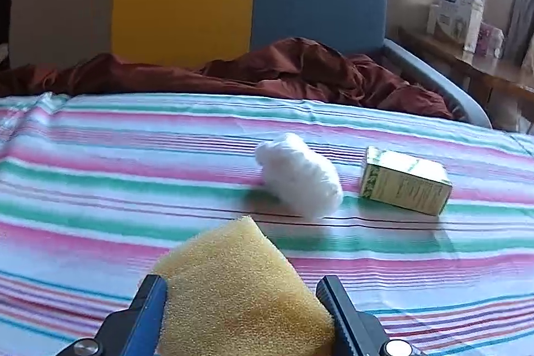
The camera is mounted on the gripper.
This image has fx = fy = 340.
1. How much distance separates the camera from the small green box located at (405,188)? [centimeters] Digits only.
23.3
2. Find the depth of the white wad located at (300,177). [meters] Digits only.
0.214
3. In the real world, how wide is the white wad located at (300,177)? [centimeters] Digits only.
4.0
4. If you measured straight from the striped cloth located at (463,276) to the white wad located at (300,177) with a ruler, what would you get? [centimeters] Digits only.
13.1
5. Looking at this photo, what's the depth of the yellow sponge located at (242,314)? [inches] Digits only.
3.9
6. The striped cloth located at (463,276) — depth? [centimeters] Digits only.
18.5
